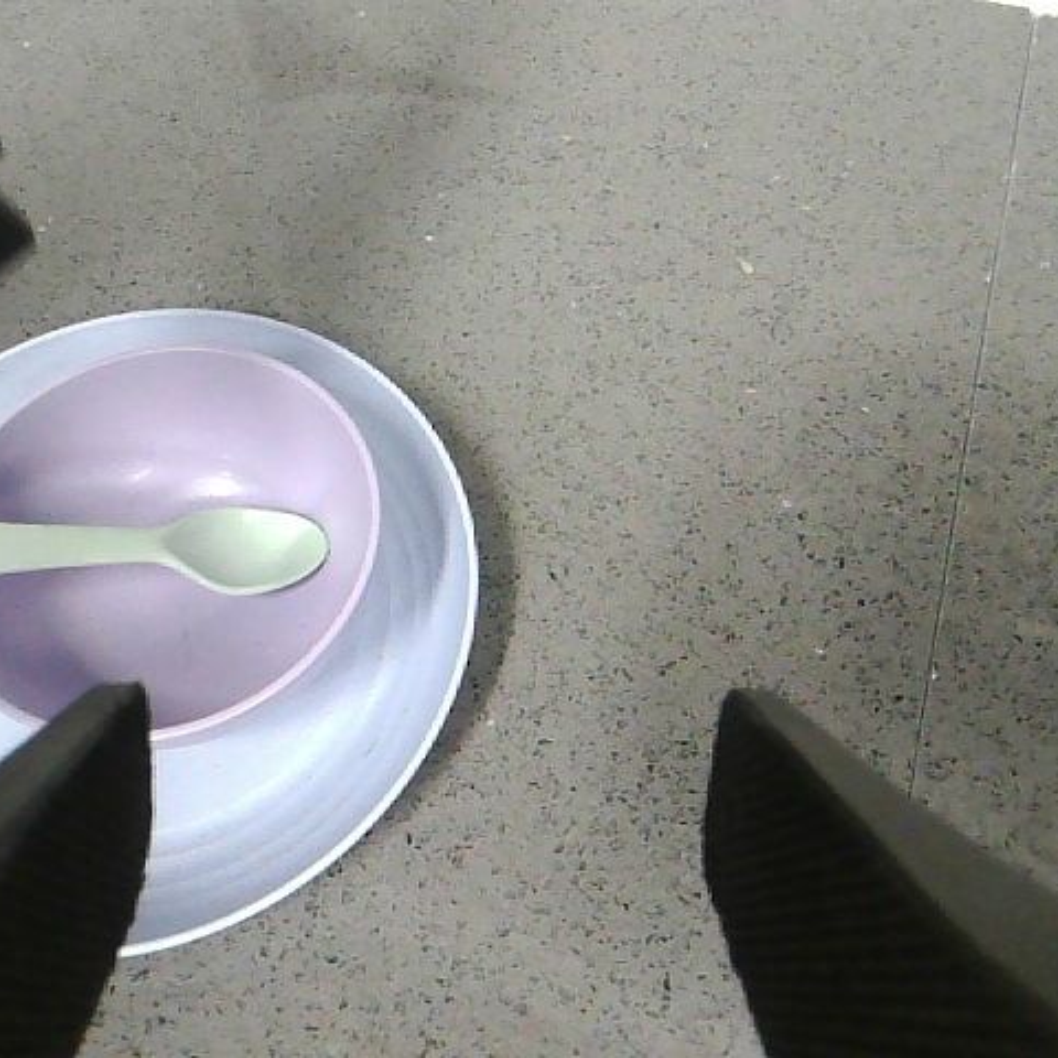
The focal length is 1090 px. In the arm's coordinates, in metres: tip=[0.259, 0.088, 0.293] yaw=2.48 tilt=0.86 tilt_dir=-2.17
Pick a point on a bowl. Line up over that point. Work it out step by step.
Bowl: pixel (157, 435)
Where the gripper would land: (467, 960)
Offset right in the image ~ -0.109 m
Offset up in the image ~ 0.167 m
Image right, in the arm's axes = (cos(yaw), sin(yaw)) = (cos(2.48), sin(2.48)) = (-0.789, 0.614)
Image up, in the arm's axes = (-sin(yaw), cos(yaw)) = (-0.614, -0.789)
Move = offset right * image right + offset up * image up = -0.109 * (-0.789, 0.614) + 0.167 * (-0.614, -0.789) = (-0.017, -0.199) m
Target = tip + move = (0.259, 0.088) + (-0.017, -0.199) = (0.242, -0.111) m
Length of the move = sqrt((-0.017)**2 + (-0.199)**2) = 0.200 m
Lined up already (within 0.02 m)? 0.200 >= 0.02, so no
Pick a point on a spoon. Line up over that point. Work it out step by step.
Spoon: pixel (234, 549)
Where the gripper would land: (467, 960)
Offset right in the image ~ -0.077 m
Offset up in the image ~ 0.124 m
Image right, in the arm's axes = (cos(yaw), sin(yaw)) = (cos(2.48), sin(2.48)) = (-0.789, 0.614)
Image up, in the arm's axes = (-sin(yaw), cos(yaw)) = (-0.614, -0.789)
Move = offset right * image right + offset up * image up = -0.077 * (-0.789, 0.614) + 0.124 * (-0.614, -0.789) = (-0.015, -0.145) m
Target = tip + move = (0.259, 0.088) + (-0.015, -0.145) = (0.244, -0.057) m
Length of the move = sqrt((-0.015)**2 + (-0.145)**2) = 0.146 m
Lined up already (within 0.02 m)? 0.146 >= 0.02, so no
